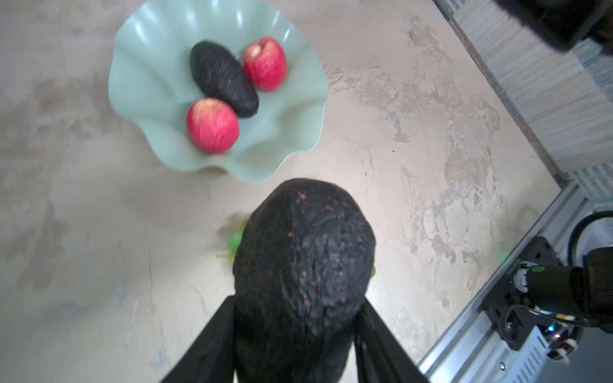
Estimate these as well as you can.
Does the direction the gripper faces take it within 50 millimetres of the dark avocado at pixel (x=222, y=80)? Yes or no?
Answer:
No
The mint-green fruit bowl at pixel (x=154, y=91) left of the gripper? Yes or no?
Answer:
Yes
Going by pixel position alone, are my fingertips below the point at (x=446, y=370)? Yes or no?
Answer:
No
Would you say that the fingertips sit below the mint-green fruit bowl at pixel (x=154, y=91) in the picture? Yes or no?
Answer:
Yes
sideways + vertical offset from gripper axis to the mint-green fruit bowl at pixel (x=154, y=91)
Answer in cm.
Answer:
Left: 15.0 centimetres; up: 6.9 centimetres
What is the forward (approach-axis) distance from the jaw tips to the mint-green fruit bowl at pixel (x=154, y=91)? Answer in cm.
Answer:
Roughly 19.2 centimetres
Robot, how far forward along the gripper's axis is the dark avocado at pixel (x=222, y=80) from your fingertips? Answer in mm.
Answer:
Roughly 204 millimetres
